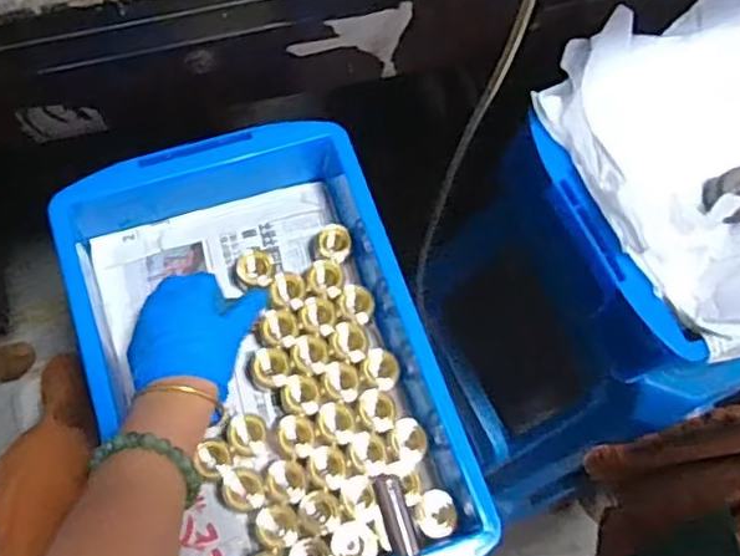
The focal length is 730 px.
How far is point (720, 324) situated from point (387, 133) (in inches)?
17.17

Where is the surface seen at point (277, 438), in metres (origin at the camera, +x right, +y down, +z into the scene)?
(-0.070, 0.121, 0.549)

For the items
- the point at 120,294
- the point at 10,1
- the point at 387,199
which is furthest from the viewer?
the point at 387,199

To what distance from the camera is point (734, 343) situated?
57.1 cm

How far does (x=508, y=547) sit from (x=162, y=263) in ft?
2.082

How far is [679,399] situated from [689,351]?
0.133m

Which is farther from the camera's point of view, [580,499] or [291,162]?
[580,499]

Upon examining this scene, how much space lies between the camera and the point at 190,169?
0.582 m

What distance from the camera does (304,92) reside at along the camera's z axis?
824mm

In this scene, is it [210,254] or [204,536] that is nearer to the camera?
[204,536]

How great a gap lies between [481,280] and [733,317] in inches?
14.81

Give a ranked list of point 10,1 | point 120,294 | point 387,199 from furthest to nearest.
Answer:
point 387,199, point 120,294, point 10,1

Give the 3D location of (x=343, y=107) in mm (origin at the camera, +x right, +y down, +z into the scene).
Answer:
(-32, -198, 851)

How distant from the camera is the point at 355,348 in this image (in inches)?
22.83

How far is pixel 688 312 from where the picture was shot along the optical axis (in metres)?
0.572

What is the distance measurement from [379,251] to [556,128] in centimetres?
17.9

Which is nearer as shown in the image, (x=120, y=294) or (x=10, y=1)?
(x=10, y=1)

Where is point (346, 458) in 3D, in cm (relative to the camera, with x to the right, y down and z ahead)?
(-1.9, 13.4, 54.7)

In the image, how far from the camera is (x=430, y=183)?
894mm

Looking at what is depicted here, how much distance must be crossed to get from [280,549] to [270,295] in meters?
0.190

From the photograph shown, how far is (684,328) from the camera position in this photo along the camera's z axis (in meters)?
0.574

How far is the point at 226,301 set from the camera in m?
0.559

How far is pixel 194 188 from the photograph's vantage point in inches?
23.23
